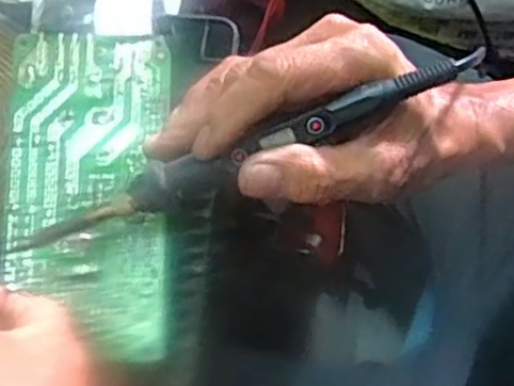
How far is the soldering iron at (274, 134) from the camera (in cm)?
32.5
